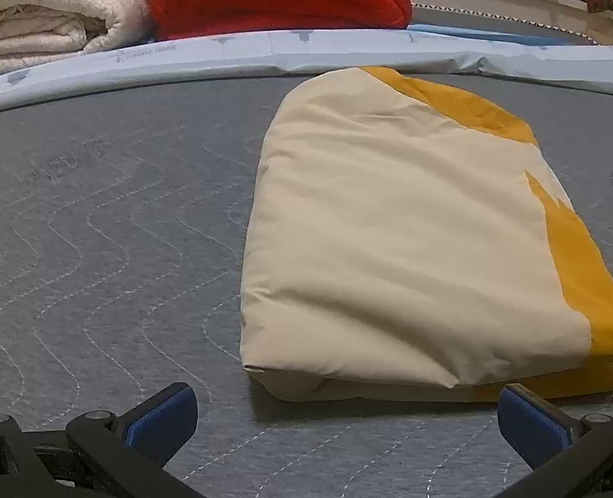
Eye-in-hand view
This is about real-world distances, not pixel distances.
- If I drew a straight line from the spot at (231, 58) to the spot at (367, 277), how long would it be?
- That's roughly 68.2 cm.
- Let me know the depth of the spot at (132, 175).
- Its depth is about 53.0 cm.
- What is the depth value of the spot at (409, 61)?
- The camera is 83.4 cm from the spot at (409, 61).
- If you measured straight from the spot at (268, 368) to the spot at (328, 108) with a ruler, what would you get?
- 27.7 cm or so.
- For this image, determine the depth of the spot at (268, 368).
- Depth: 25.7 cm.
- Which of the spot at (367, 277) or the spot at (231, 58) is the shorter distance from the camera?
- The spot at (367, 277) is nearer.
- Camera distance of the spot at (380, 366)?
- 26.3 cm from the camera.
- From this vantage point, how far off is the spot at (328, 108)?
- About 43.9 cm.
